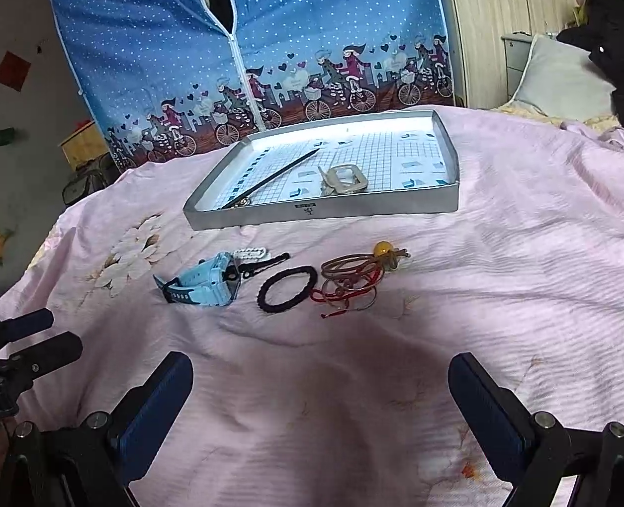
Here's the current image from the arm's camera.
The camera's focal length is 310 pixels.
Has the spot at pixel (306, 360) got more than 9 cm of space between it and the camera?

yes

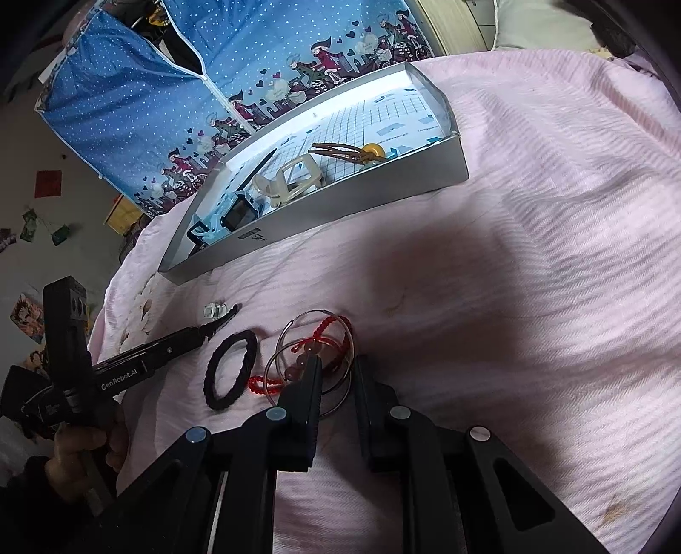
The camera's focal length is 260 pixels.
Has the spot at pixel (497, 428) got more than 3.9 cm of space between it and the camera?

yes

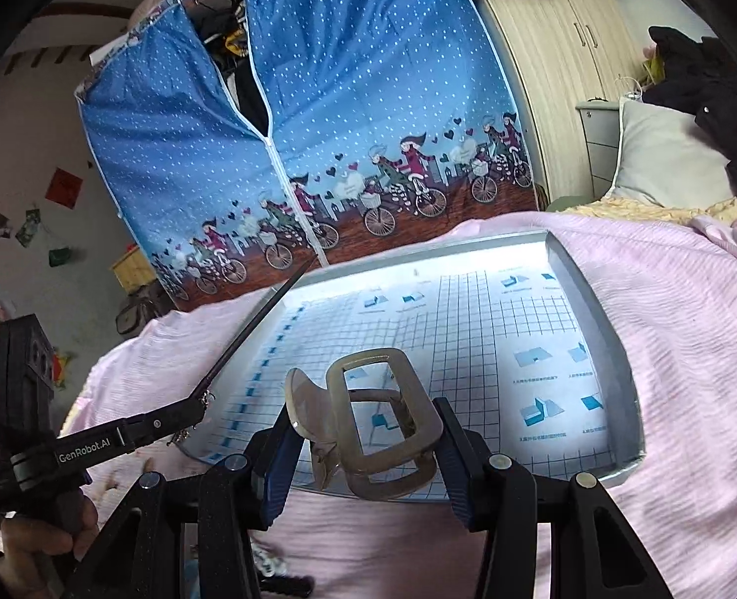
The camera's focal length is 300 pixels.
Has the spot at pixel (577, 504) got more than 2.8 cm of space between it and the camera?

yes

